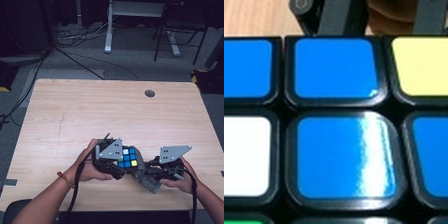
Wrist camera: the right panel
**How far is the puzzle cube at (355, 193) from where the picture was taken?**
Approximately 7 centimetres.

**How far does point (353, 59) lie from the point of view of this shot?**
Approximately 9 centimetres.

**Is the gap between the camera and point (322, 191) smaller than 20 centimetres?**
Yes.

**Looking at this photo, what's the depth of point (230, 63)?**
Approximately 8 centimetres.

